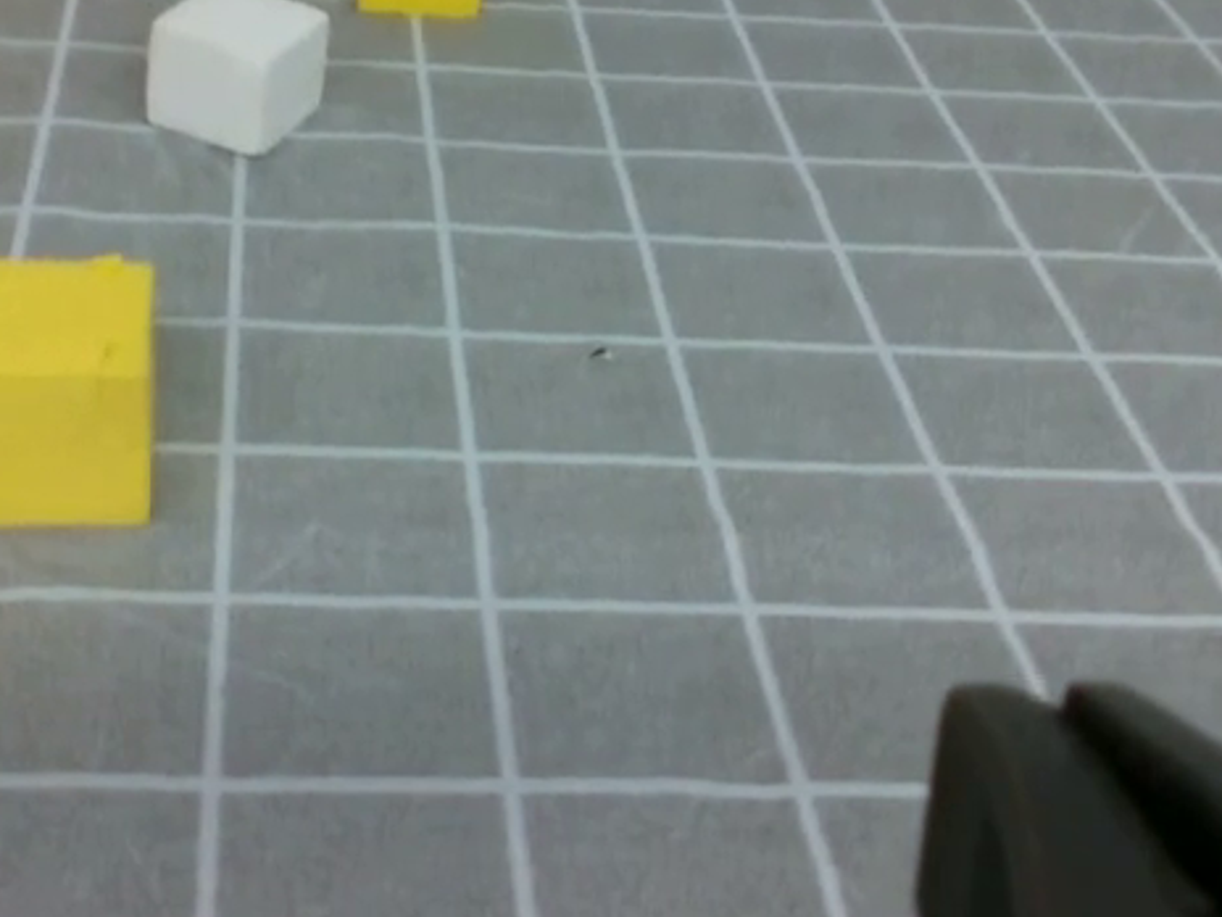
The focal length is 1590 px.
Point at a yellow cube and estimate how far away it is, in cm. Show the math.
Pixel: (46, 354)
Edge pixels: (46, 262), (46, 523)
Apparent size = 523 − 262 = 261 px
True size ≈ 4.8 cm
Distance from the camera = focal length × true size / apparent size = 1590 × 4.8 / 261 = 29.2 cm
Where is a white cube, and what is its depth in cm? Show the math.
Pixel: (235, 51)
Edge pixels: (152, 38), (319, 94)
Apparent size = √((319 − 152)² + (94 − 38)²) = 176 px
True size ≈ 4.6 cm
Distance from the camera = focal length × true size / apparent size = 1590 × 4.6 / 176 = 41.6 cm
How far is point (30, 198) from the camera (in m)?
0.376
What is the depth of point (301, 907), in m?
0.242
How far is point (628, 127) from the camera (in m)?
0.428
